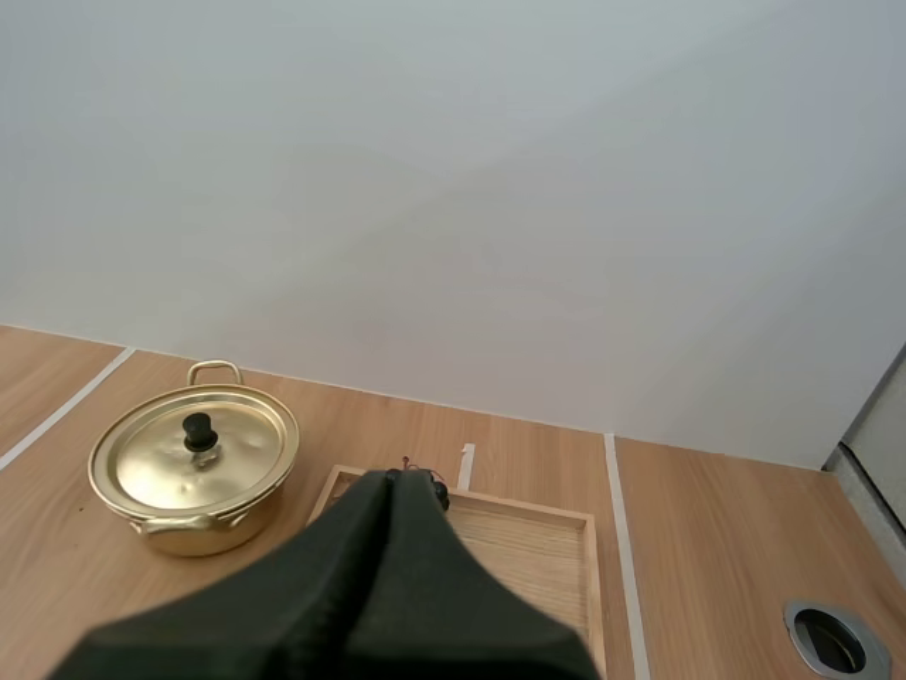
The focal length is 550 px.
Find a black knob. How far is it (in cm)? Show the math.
Position in the image: (200, 439)
Edge pixels: (198, 412), (202, 450)
Apparent span = √((202 − 198)² + (450 − 412)²) = 38 px
Physical span ≈ 3.4 cm
Depth = focal length × physical span ÷ apparent span = 550 × 3.4 ÷ 38 = 49.2 cm
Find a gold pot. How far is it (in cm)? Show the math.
Position in the image: (193, 466)
Edge pixels: (135, 529), (269, 395)
Apparent span = √((269 − 135)² + (529 − 395)²) = 190 px
Physical span ≈ 16.6 cm
Depth = focal length × physical span ÷ apparent span = 550 × 16.6 ÷ 190 = 48.1 cm
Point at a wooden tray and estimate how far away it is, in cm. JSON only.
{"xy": [535, 548], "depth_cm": 50.9}
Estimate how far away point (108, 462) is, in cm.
45.8
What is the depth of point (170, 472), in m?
0.454
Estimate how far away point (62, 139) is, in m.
0.559
